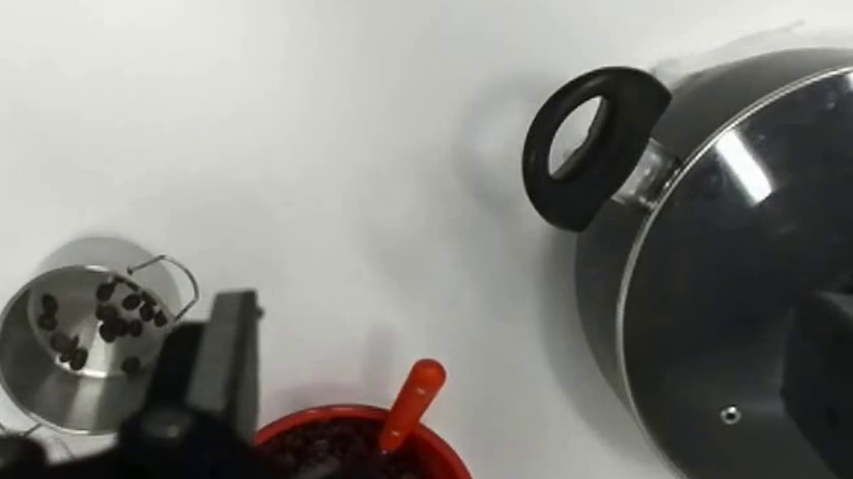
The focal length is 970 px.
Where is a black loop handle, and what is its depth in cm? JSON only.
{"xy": [573, 191], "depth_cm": 45.3}
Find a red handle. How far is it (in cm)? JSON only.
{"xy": [425, 379], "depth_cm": 53.6}
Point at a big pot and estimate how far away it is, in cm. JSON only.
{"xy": [843, 172], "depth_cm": 46.9}
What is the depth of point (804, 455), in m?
0.50
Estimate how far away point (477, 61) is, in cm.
54.4
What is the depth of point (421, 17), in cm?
53.7
